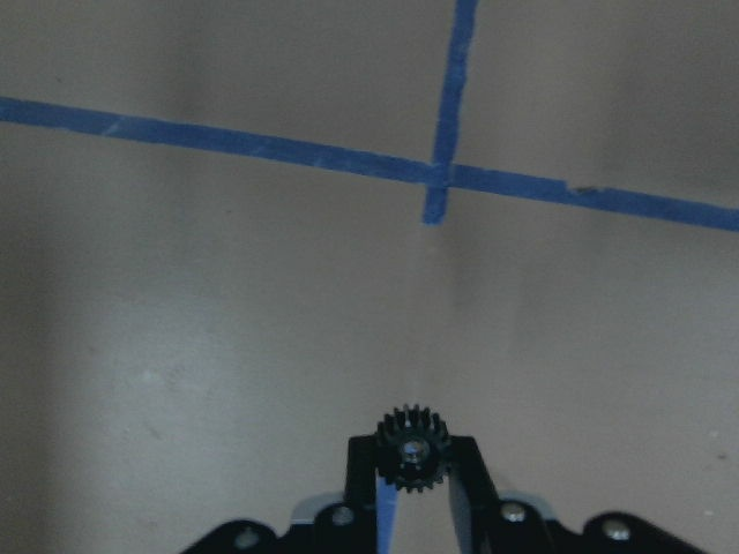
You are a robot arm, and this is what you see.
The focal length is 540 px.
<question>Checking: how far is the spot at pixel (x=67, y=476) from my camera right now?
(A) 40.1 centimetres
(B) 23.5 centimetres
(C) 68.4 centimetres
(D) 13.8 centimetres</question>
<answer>(B) 23.5 centimetres</answer>
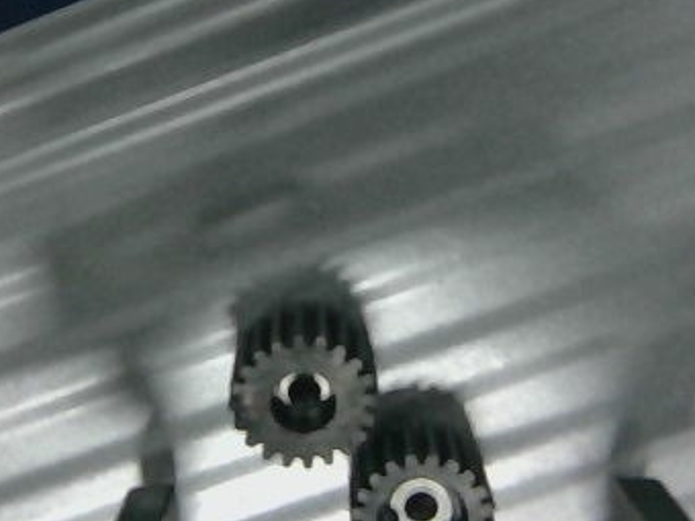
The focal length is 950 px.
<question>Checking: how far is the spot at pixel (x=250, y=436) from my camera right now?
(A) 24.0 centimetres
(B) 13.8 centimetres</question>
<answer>(B) 13.8 centimetres</answer>
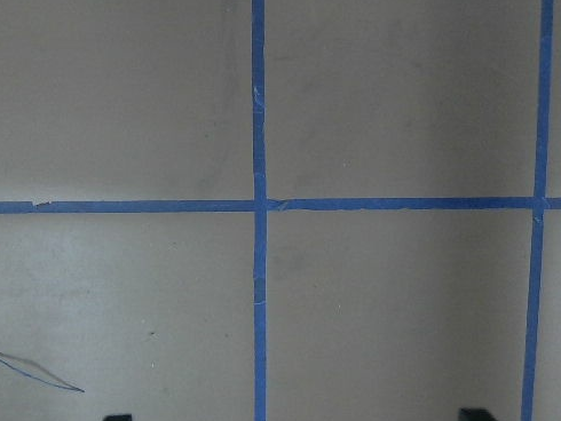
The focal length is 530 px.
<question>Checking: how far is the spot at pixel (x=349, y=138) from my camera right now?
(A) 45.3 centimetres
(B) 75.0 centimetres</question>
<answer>(A) 45.3 centimetres</answer>
